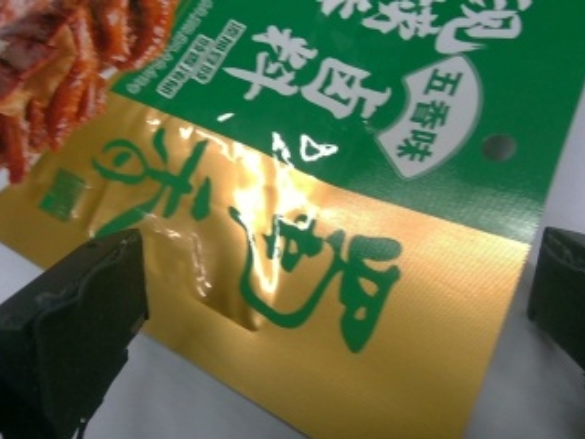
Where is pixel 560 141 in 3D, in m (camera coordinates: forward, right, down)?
(0.094, 0.065, -0.019)

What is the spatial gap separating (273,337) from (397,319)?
1.19 inches

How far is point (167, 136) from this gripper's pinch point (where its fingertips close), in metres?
0.061

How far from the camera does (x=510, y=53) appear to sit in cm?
10.7

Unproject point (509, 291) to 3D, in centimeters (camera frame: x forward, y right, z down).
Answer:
(8.7, 4.8, 1.6)

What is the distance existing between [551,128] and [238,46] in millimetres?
95

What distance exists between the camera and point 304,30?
0.423ft

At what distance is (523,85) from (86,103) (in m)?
0.132

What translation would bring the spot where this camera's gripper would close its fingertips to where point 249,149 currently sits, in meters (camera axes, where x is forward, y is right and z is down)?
(0.003, -0.024, -0.029)

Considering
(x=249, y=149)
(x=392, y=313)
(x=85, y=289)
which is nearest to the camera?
(x=85, y=289)

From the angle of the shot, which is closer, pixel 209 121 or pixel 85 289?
pixel 85 289

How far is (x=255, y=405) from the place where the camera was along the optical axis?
9.5 cm

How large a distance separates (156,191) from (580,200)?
0.116 metres

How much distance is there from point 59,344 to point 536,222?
3.85 inches

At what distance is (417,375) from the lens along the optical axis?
0.087 m

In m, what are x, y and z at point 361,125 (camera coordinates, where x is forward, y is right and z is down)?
(0.112, 0.019, -0.027)

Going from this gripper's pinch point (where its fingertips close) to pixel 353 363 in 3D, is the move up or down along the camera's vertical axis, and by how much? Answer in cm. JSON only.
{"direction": "down", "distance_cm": 2.5}

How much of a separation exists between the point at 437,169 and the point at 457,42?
4.2 centimetres

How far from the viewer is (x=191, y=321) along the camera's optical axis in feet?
0.337

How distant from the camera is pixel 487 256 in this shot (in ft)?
0.297

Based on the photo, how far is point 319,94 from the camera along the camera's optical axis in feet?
0.388

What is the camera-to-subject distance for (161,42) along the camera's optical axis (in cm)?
13.6

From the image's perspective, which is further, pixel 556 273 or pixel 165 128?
pixel 165 128

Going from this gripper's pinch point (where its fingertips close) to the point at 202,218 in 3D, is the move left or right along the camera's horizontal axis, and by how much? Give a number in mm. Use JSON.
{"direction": "left", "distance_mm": 37}

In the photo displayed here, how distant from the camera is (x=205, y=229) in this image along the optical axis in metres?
0.109

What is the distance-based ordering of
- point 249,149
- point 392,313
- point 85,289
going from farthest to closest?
point 249,149, point 392,313, point 85,289
